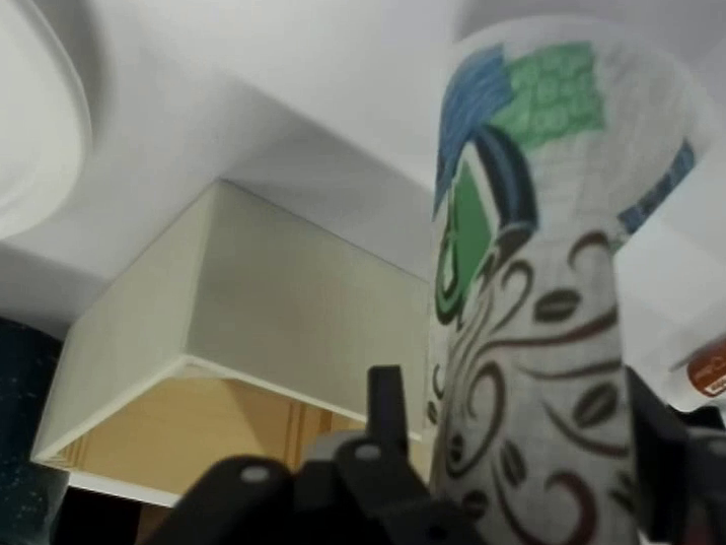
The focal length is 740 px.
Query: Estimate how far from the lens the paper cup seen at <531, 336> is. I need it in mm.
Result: 144 mm.
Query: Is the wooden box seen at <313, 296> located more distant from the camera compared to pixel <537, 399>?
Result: Yes.
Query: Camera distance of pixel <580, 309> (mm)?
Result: 144 mm.
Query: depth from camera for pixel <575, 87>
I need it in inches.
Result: 6.8 in.
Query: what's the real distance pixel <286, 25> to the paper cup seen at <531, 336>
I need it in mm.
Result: 102 mm.
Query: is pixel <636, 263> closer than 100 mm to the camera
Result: No.
